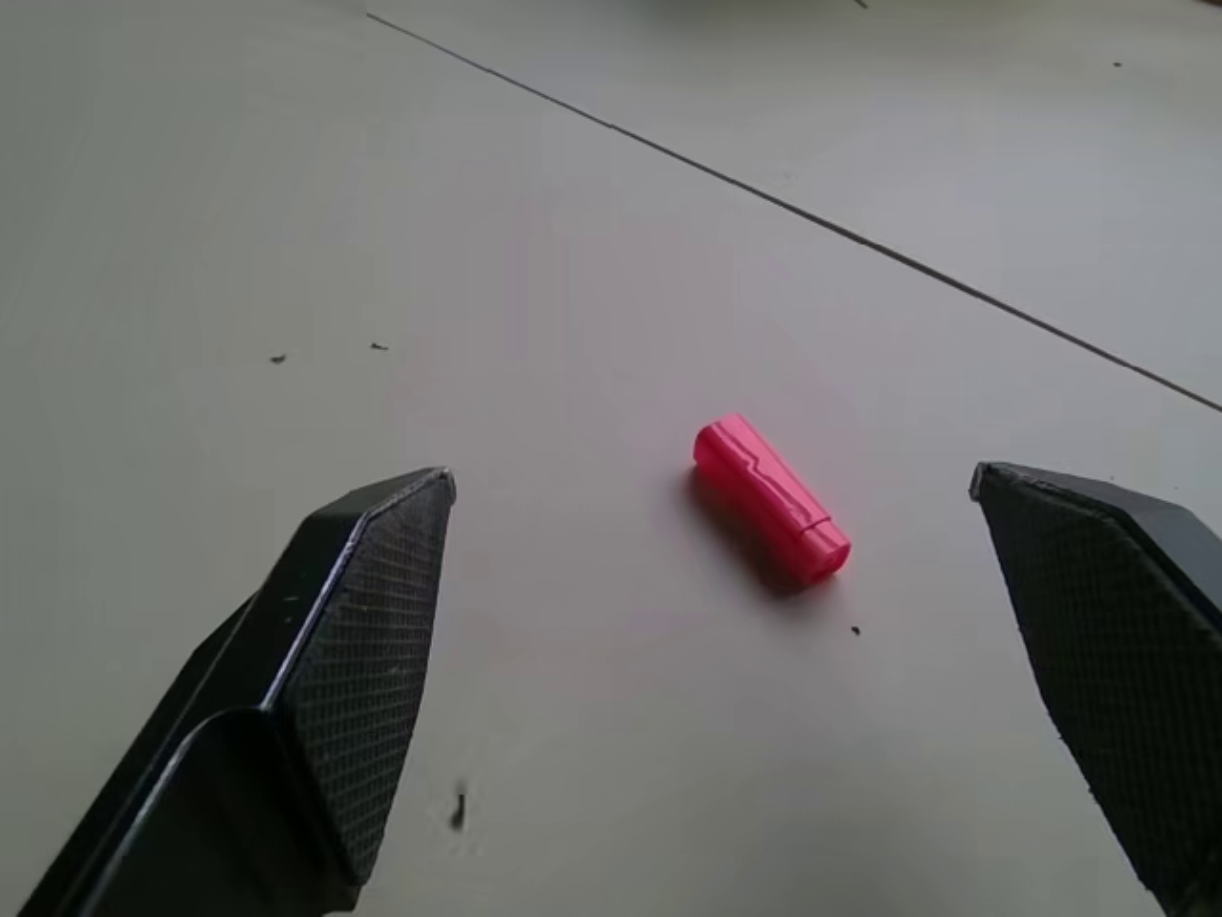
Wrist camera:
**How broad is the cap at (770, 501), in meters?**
0.011 meters

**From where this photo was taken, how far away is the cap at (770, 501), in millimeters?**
132 millimeters

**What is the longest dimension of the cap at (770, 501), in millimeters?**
35 millimeters

